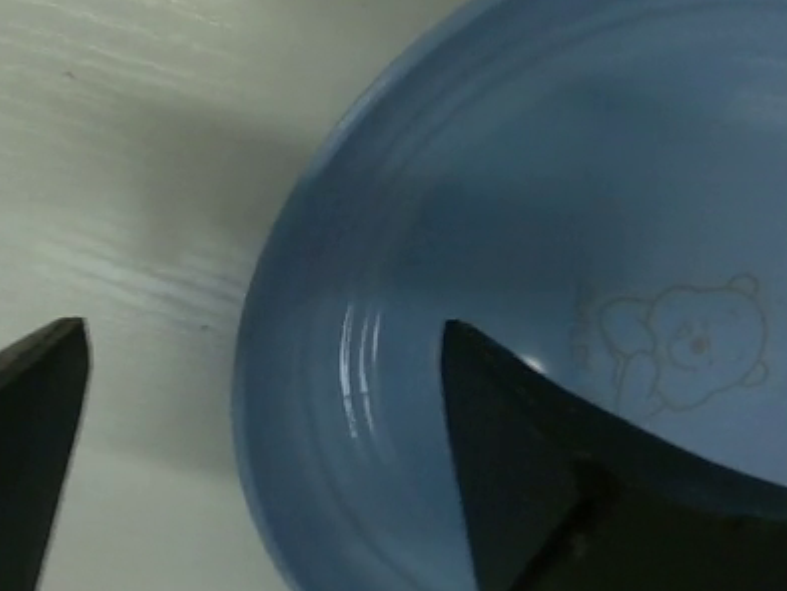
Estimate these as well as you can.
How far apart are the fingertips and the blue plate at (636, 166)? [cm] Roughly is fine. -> About 9 cm.
